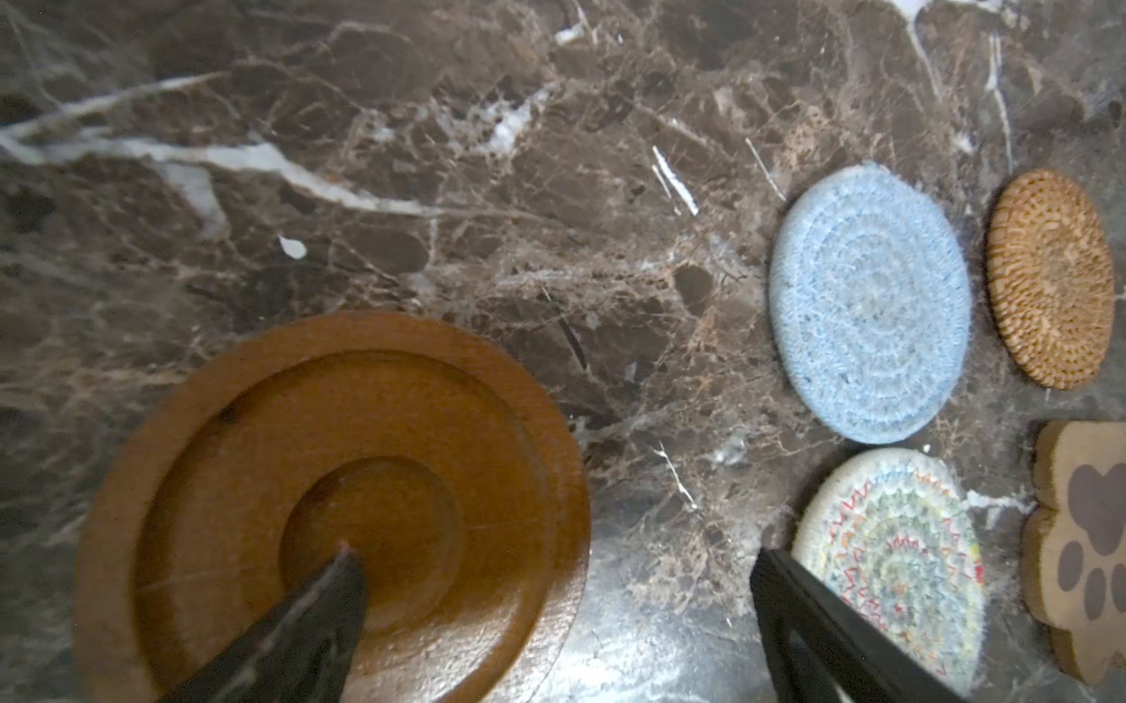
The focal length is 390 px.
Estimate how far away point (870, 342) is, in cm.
15.5
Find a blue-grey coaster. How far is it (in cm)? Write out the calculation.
Position in the image: (870, 284)
Opposite edges: (842, 169), (898, 440)
Size in the image = √((898 − 842)² + (440 − 169)²) = 277 px
Physical size ≈ 10.3 cm
Distance = focal length × physical size / size in the image = 390 × 10.3 / 277 = 14.5 cm
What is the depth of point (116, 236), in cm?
9.0
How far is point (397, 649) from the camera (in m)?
0.094
